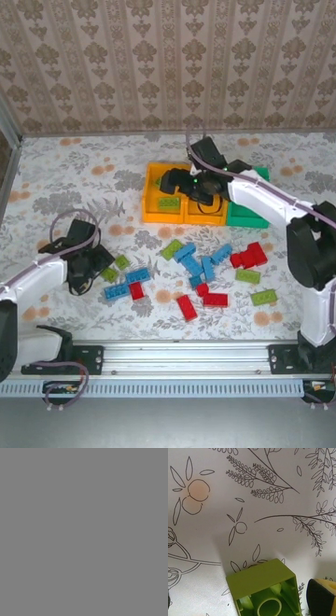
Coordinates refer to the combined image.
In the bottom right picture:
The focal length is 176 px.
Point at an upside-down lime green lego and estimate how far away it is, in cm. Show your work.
Position in the image: (266, 595)
Edges: (236, 611), (297, 592)
Apparent size = √((297 − 236)² + (611 − 592)²) = 64 px
Actual size ≈ 3.1 cm
Distance from the camera = focal length × actual size / apparent size = 176 × 3.1 / 64 = 8.5 cm
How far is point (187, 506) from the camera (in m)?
0.086
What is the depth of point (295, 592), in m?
0.086
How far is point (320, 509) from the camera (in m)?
0.104
